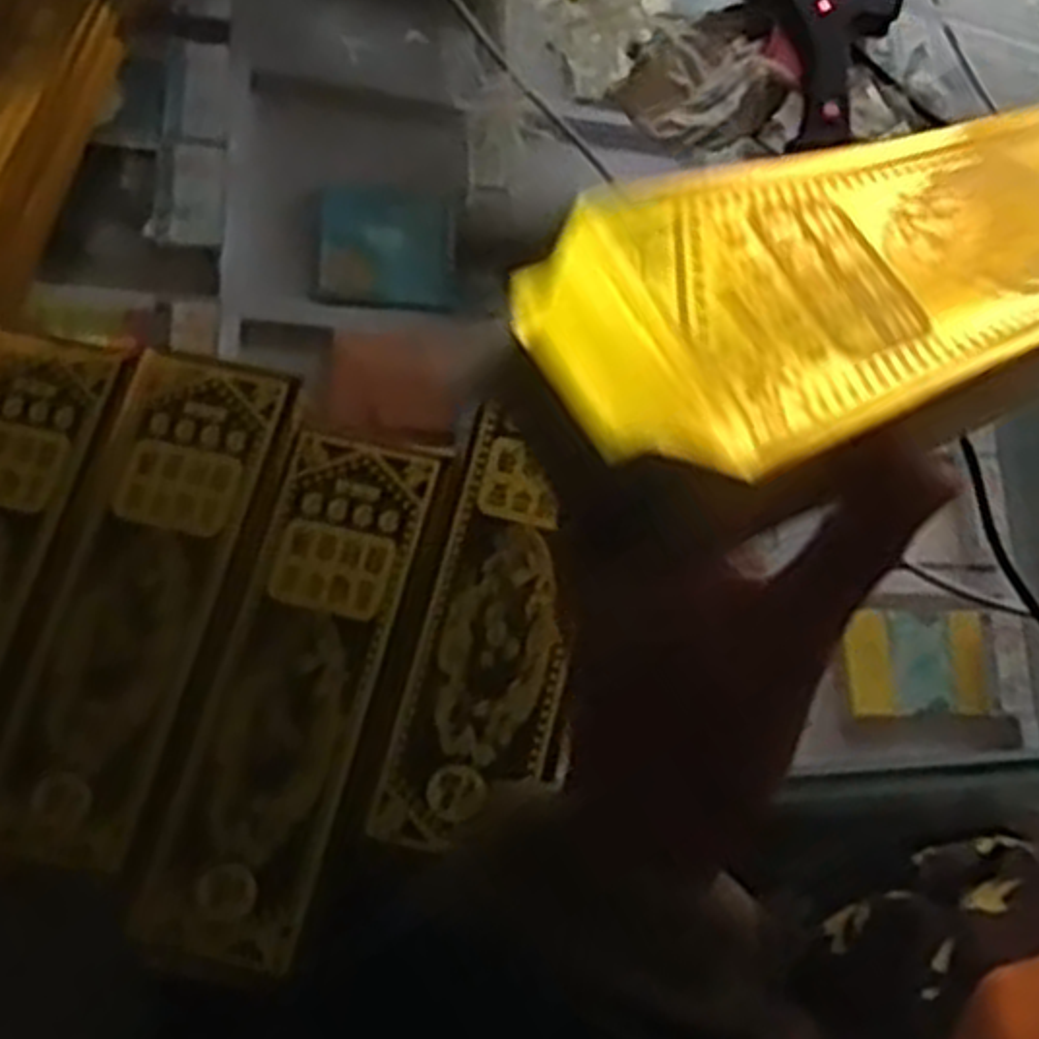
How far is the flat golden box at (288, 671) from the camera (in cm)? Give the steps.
Opposite edges: (376, 448), (200, 974)
Actual span ≈ 20.3 cm
Span in the image = √((376 − 200)² + (974 − 448)²) = 555 px
Focal length ≈ 1400 px
Distance = focal length × actual span / span in the image = 1400 × 20.3 / 555 = 51.2 cm
